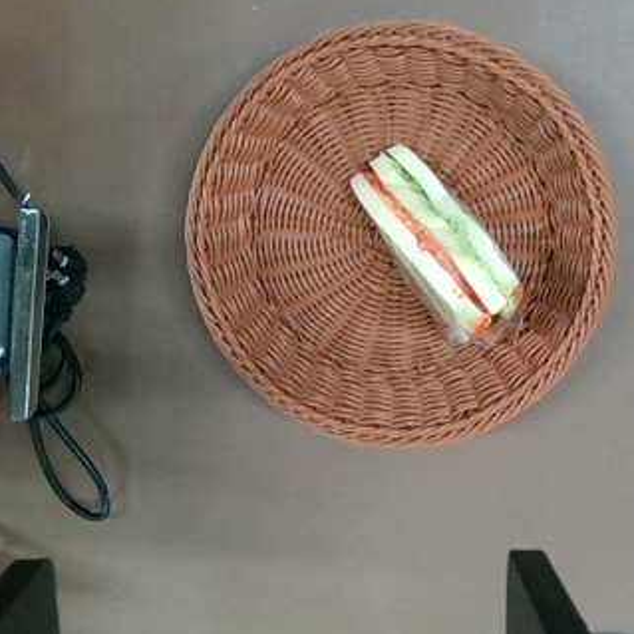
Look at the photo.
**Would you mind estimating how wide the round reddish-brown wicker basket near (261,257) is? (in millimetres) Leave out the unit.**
291

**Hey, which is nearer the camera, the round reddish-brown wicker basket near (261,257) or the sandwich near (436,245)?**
sandwich

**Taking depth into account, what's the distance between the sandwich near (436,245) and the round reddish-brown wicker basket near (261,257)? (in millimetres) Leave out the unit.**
157

